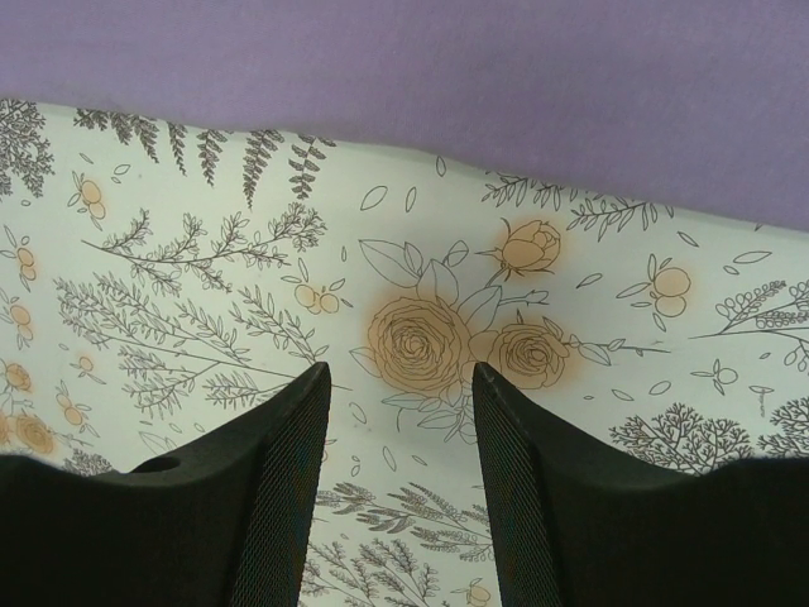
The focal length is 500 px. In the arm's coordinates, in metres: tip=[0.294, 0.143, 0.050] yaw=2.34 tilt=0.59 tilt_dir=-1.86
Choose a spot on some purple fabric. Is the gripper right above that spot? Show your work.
Purple fabric: at (659, 100)
Going straight down, the gripper lands at: (434, 325)
Offset right in the picture ≈ 0.062 m
Offset up in the picture ≈ 0.076 m
Picture right, in the arm's axes = (cos(yaw), sin(yaw)) = (cos(2.34), sin(2.34)) = (-0.696, 0.718)
Picture up, in the arm's axes = (-sin(yaw), cos(yaw)) = (-0.718, -0.696)
Move = offset right · picture right + offset up · picture up = 0.062 · (-0.696, 0.718) + 0.076 · (-0.718, -0.696) = (-0.098, -0.008) m
Target = tip + move = (0.294, 0.143) + (-0.098, -0.008) = (0.196, 0.135) m
Distance to move = √((-0.098)² + (-0.008)²) = 0.098 m
Lined up (within 0.02 m)? 0.098 ≥ 0.02, so no
